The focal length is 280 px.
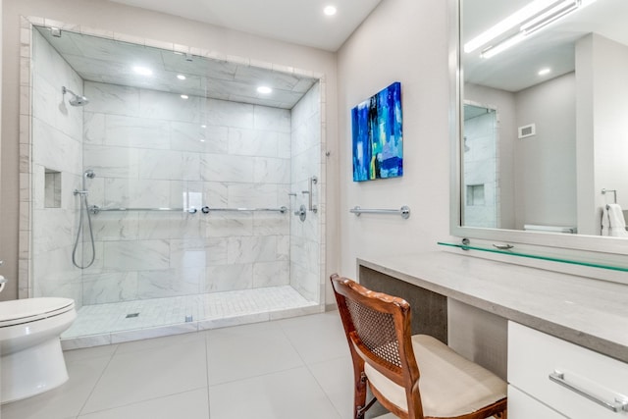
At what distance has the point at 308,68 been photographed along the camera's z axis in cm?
283

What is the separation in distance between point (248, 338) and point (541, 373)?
202 centimetres

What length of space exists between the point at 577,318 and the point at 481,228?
800mm

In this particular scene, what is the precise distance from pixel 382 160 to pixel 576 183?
3.92 feet

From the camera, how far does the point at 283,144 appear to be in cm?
374

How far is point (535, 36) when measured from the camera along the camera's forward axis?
1156 mm

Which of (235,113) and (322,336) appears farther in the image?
(235,113)

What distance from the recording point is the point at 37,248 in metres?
2.09

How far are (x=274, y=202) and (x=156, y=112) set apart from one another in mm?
1648

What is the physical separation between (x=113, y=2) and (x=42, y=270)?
7.07 feet

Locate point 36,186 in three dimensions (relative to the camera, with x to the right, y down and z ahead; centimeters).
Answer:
(-205, -17, 208)

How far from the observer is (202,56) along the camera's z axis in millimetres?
2486

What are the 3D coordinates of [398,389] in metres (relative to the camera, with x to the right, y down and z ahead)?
(0.27, 0.58, 0.91)

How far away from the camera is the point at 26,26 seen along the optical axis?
1993mm

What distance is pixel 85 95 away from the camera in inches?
105

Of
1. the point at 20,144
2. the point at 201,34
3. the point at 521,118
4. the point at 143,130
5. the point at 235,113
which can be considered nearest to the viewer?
the point at 521,118

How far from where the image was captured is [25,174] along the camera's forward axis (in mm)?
1978

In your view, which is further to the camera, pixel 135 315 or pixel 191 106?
pixel 191 106

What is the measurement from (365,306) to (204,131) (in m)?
2.92

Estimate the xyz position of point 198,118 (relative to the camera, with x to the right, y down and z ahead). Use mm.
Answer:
(-1251, -990, 3049)

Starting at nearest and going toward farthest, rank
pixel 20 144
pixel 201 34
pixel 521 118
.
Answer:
1. pixel 521 118
2. pixel 20 144
3. pixel 201 34

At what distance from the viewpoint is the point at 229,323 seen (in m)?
2.47

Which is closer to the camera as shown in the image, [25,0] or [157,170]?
[25,0]
